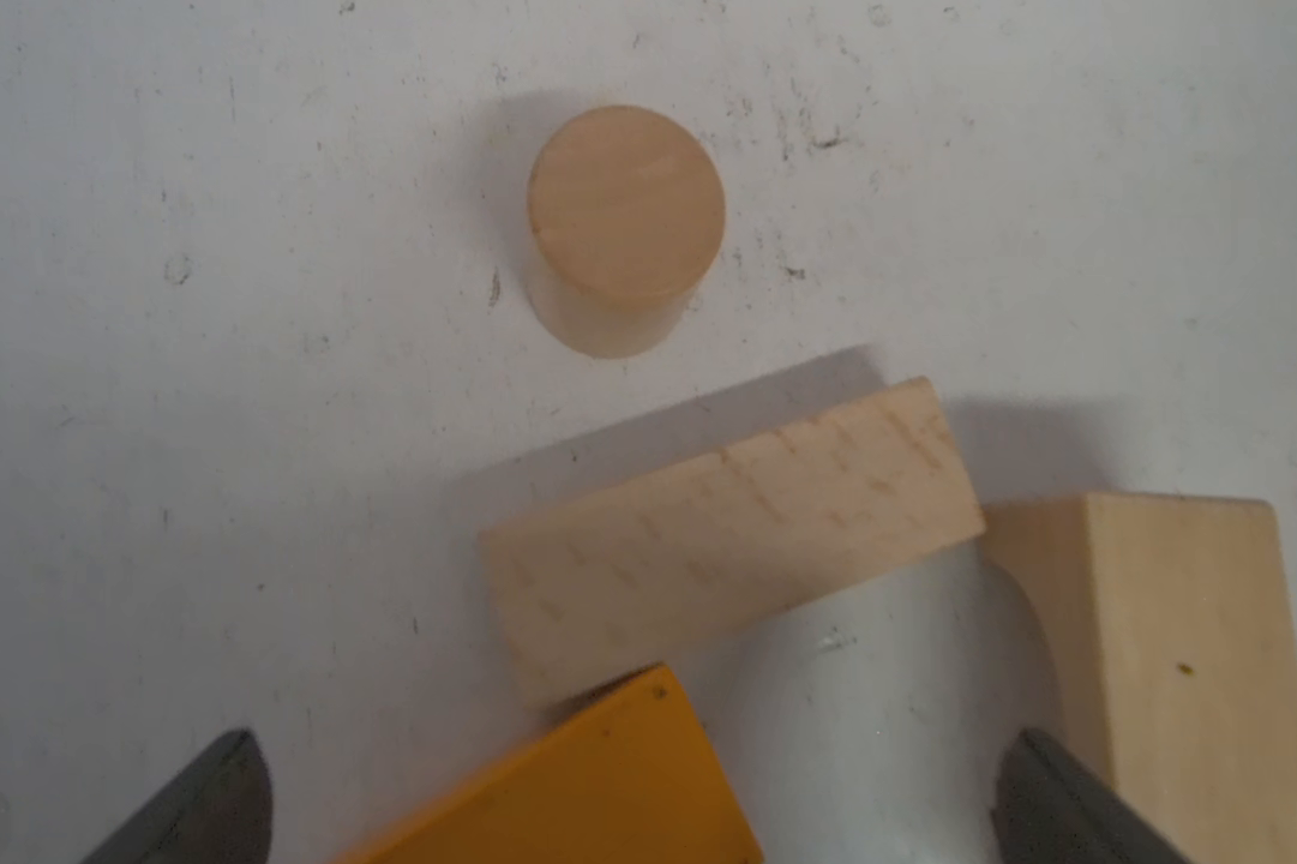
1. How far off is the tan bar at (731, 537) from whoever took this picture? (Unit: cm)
12.1 centimeters
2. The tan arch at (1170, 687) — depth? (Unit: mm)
107 millimeters
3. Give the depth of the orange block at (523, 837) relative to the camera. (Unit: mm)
107 millimeters
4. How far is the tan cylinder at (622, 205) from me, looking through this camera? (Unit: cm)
11.7 centimeters
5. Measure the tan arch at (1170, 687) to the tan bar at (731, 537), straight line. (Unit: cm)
5.9 centimeters
